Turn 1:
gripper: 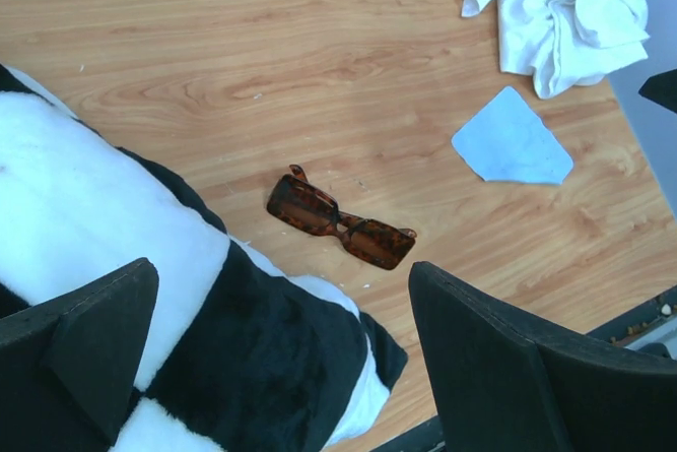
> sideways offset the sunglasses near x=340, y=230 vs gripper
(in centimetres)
right 5.0 centimeters
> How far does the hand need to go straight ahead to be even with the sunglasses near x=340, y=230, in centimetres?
approx. 17.6 centimeters
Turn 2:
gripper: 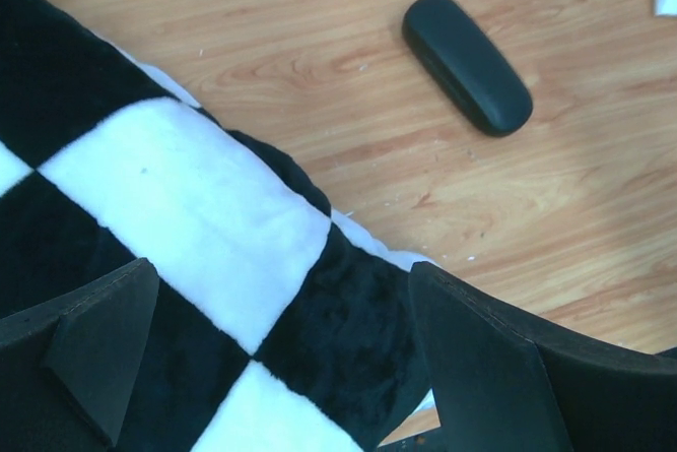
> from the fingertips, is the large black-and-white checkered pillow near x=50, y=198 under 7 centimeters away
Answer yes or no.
no
